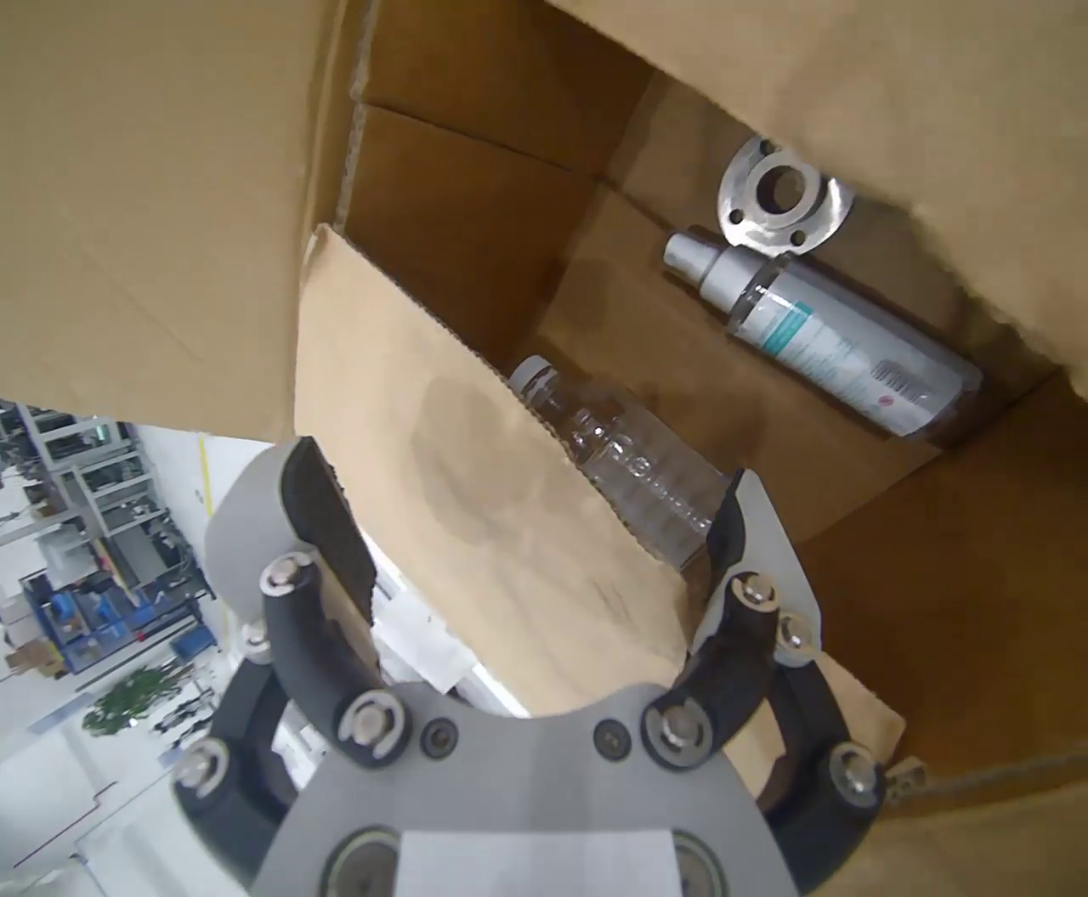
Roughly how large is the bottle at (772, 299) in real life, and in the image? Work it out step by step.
True size ≈ 14.2 cm
Opposite edges: (672, 237), (954, 413)
Size in the image = √((954 − 672)² + (413 − 237)²) = 332 px
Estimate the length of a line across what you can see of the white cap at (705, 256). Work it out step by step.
True size ≈ 4.2 cm
Opposite edges: (675, 234), (746, 286)
Size in the image = √((746 − 675)² + (286 − 234)²) = 88 px
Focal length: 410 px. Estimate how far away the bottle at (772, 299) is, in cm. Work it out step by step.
Distance = focal length × true size ÷ size in the image = 410 × 14.2 ÷ 332 = 17.5 cm
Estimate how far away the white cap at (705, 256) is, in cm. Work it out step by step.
Distance = focal length × true size ÷ size in the image = 410 × 4.2 ÷ 88 = 19.6 cm
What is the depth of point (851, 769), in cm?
6.0
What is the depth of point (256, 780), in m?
0.06
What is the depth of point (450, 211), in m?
0.16
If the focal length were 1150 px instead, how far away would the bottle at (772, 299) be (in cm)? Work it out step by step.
Distance = focal length × true size ÷ size in the image = 1150 × 14.2 ÷ 332 = 49.2 cm
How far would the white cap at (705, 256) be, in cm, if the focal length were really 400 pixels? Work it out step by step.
Distance = focal length × true size ÷ size in the image = 400 × 4.2 ÷ 88 = 19.1 cm
